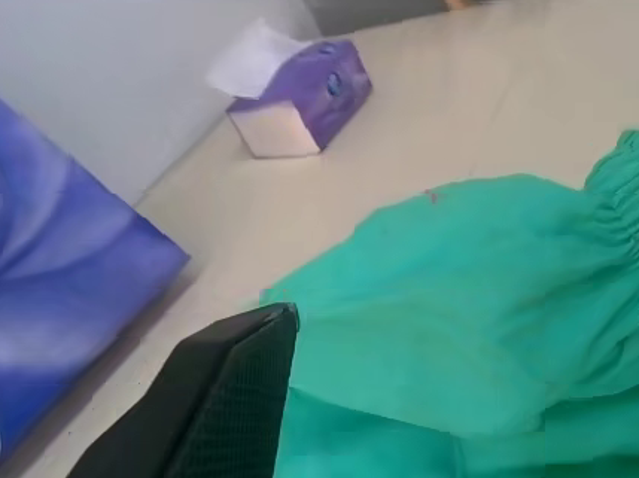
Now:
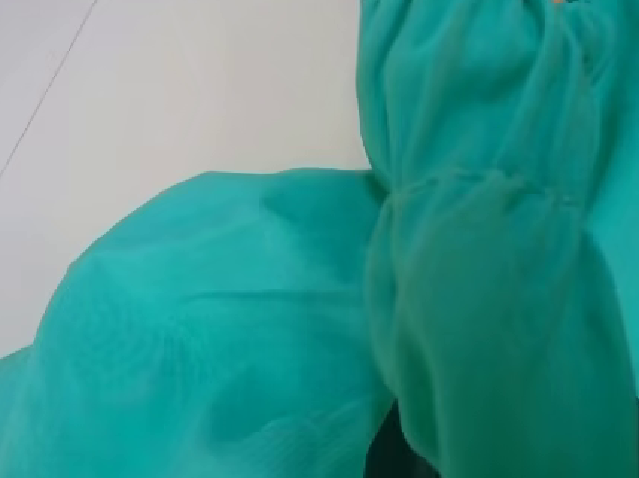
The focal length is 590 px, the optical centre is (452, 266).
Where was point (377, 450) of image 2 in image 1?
on the gripper
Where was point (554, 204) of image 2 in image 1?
moved
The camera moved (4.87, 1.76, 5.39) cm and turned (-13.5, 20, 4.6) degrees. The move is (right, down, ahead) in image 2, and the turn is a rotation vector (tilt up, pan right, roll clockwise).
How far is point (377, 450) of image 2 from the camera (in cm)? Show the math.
Same point in image 1: it moves with the camera, so can't triangulate
Estimated depth ≈ 6.7 cm
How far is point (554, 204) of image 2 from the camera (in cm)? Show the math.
Same point in image 1: it moved, so can't triangulate
Estimated depth ≈ 7.0 cm
